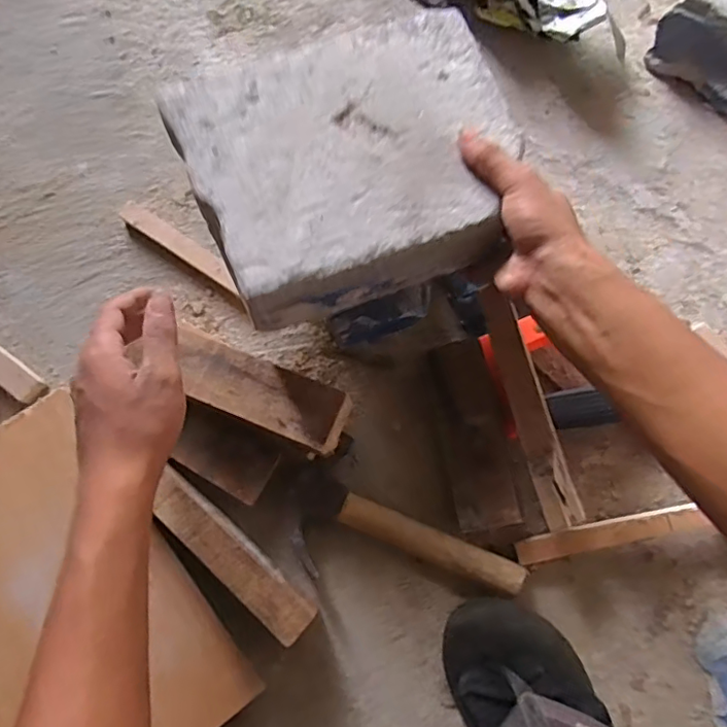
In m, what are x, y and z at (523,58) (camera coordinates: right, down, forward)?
(0.174, -0.332, 0.661)

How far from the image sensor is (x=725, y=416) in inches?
13.04

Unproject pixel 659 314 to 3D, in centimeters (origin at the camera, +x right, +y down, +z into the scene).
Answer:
(18.0, -2.9, 36.5)

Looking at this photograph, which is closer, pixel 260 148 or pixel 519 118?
pixel 260 148

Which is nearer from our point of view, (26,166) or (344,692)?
(344,692)

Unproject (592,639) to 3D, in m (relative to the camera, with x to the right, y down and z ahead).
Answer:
(0.203, 0.246, 0.517)

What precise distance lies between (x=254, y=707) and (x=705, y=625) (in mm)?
404

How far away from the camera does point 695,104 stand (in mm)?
653

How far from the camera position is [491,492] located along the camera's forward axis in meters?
0.509

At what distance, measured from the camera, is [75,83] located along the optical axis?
0.639m

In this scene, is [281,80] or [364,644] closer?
[281,80]

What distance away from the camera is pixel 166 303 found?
37.8 centimetres

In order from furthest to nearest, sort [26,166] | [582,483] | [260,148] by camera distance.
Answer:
[26,166] → [582,483] → [260,148]

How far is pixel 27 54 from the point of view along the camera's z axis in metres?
0.641

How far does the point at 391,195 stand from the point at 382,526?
27.8cm

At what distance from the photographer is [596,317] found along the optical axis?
37.8 cm

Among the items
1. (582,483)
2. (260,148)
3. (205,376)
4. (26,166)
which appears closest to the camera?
(260,148)

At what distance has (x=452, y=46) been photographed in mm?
469

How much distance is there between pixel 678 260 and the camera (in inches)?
24.20

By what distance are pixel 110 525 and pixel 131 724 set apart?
0.097 meters

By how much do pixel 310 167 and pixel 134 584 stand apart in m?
0.303

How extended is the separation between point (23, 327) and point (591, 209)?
0.588 m

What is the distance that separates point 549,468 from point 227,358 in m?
0.281
